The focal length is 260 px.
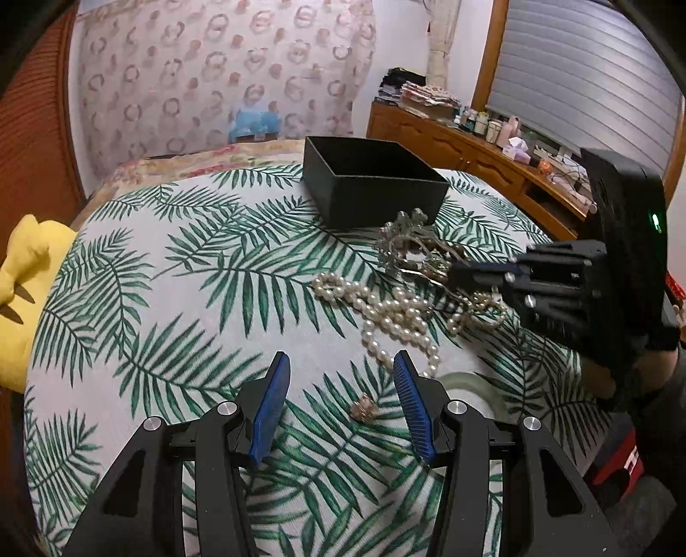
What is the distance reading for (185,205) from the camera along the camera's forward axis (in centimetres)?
25.1

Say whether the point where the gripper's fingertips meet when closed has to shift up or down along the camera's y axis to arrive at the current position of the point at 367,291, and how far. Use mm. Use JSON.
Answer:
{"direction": "up", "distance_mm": 35}

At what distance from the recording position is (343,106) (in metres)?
1.769

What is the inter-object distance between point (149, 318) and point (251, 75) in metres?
2.069

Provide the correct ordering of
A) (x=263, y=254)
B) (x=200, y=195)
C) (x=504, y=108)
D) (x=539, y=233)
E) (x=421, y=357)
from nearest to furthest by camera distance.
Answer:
(x=421, y=357) < (x=263, y=254) < (x=200, y=195) < (x=539, y=233) < (x=504, y=108)

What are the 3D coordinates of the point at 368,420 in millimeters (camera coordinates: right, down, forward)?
(15, 73, 136)

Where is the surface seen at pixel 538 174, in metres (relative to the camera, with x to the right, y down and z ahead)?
(1.032, -0.617, 1.000)

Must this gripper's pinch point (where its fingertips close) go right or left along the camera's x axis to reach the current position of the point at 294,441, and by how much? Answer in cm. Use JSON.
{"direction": "left", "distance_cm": 2.5}

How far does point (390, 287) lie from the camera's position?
20.8cm

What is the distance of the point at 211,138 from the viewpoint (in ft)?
5.167

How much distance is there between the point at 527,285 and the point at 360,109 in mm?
2333

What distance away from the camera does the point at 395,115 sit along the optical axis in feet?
5.477

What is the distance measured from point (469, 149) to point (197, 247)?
152.9 cm

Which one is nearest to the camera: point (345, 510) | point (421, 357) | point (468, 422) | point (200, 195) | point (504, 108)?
point (468, 422)

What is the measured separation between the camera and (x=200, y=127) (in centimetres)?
146.8

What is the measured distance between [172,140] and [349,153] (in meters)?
1.946

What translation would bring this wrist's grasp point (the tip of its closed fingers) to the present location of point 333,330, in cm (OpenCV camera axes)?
(-0.6, -0.9, 4.3)

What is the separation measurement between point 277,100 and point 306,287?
206.3cm

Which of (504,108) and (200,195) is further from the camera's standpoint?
(504,108)

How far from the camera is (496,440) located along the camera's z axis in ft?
0.206

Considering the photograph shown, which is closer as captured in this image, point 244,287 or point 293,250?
point 244,287

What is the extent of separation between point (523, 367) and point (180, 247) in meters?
0.314

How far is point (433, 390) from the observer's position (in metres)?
0.089

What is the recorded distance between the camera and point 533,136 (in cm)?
107.2

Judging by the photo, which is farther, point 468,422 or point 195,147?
point 195,147

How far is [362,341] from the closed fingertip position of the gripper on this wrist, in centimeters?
4.3

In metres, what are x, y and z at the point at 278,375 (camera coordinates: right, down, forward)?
(-0.026, 0.034, 0.102)
